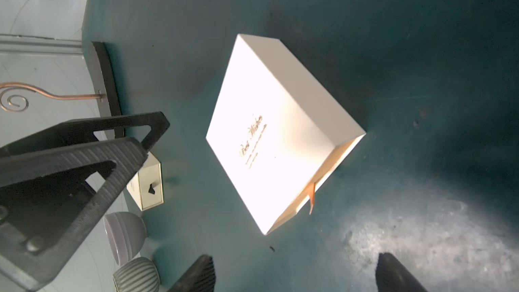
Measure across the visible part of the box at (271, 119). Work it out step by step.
Actual size ≈ 9.2 cm
Edges: (222, 166), (315, 79)
Size in the image = √((315 - 222)² + (166 - 79)²) = 127 px
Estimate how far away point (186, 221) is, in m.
0.361
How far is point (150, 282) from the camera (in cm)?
51.3
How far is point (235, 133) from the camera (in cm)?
16.1
